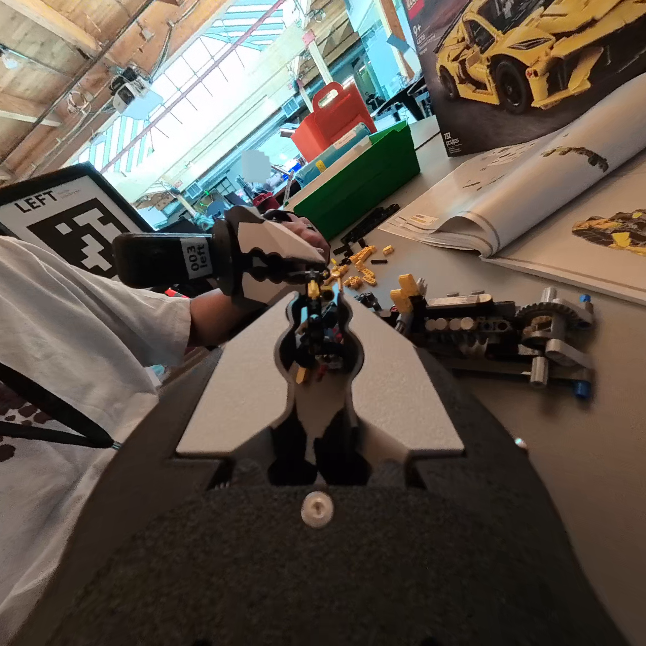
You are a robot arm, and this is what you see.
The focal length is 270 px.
| pixel column 148, row 11 distance from viewpoint (cm) | 352 |
| pixel column 610, row 522 distance from pixel column 260, row 297 (cm) | 23 |
| pixel column 453, row 168 distance from lens (cm) | 48 |
| nearer of pixel column 260, row 297 and pixel column 610, row 522 | pixel column 610, row 522 |
| pixel column 339, row 541 depth from viewpoint (cm) | 5 |
